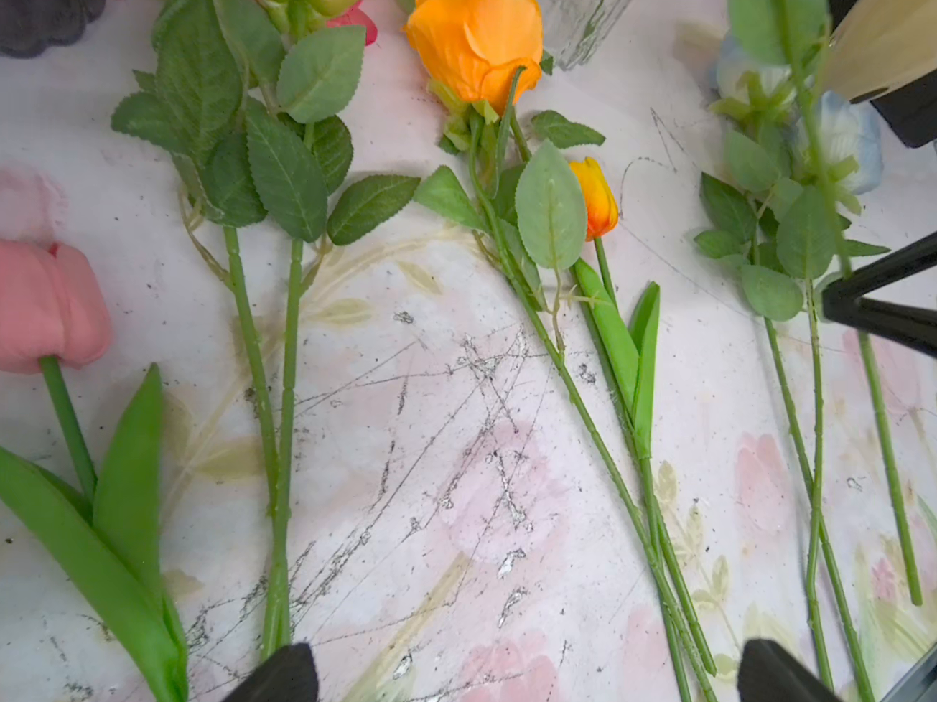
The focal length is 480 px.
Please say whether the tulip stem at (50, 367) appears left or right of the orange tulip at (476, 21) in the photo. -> Left
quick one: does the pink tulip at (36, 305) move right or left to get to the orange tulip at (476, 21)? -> Right
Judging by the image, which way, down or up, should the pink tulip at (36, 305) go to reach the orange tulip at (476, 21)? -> Up
